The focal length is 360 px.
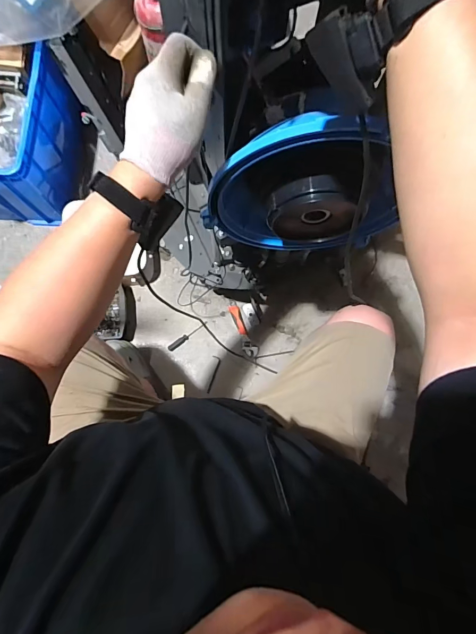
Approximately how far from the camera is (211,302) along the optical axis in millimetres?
1141

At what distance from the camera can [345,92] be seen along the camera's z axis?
0.938 feet

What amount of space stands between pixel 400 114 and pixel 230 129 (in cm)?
21.6

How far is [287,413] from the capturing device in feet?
2.02

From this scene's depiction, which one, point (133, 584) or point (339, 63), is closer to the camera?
point (133, 584)

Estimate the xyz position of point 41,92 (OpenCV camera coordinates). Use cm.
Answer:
(-52.6, -60.2, 97.7)

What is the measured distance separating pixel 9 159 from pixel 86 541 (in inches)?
39.69

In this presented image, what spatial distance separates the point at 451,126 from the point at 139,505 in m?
0.32

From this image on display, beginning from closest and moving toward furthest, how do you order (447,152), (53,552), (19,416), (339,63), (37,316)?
1. (53,552)
2. (447,152)
3. (339,63)
4. (19,416)
5. (37,316)

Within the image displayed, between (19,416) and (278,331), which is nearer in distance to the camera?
(19,416)

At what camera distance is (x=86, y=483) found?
0.823 ft

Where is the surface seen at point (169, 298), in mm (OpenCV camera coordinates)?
(-212, -57, 1135)

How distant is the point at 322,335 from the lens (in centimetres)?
65.5

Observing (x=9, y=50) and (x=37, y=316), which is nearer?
(x=37, y=316)

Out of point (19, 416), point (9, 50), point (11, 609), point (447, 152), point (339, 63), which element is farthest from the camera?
point (9, 50)

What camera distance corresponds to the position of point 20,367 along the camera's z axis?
1.079 ft

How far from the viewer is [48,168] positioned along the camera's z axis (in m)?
1.05

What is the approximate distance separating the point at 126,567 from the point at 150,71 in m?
0.40

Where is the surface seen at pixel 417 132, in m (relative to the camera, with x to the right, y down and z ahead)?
(0.125, -0.129, 0.255)

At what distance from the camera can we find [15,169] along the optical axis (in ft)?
2.98

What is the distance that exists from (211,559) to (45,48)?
1.24 m

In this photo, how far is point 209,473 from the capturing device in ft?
0.97

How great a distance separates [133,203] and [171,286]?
779 mm
